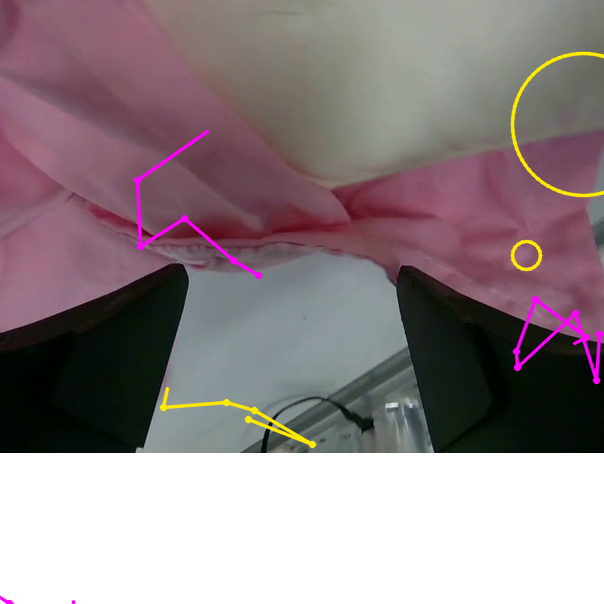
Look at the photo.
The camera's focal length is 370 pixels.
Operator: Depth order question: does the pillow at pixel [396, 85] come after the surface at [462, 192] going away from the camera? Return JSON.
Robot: {"answer": false}
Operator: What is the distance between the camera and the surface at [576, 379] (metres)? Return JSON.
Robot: {"answer_m": 0.051}
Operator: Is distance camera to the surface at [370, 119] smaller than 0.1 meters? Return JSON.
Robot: {"answer": false}
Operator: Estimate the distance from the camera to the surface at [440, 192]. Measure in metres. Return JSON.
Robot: {"answer_m": 0.209}
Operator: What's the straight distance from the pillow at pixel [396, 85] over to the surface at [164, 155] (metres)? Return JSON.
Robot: {"answer_m": 0.119}
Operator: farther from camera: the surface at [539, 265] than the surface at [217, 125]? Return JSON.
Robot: {"answer": true}
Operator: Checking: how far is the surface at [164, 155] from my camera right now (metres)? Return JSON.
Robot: {"answer_m": 0.183}
